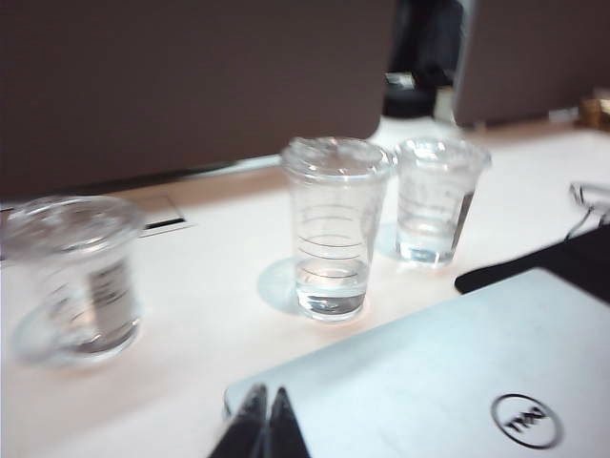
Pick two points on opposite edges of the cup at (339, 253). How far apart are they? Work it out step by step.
Physical size ≈ 16.6 cm
Edge pixels: (336, 138), (342, 320)
Size in pixels = sqrt((342 - 336)^2 + (320 - 138)^2) = 182 px
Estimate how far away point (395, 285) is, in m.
0.453
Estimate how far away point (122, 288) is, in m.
0.335
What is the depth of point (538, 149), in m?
0.906
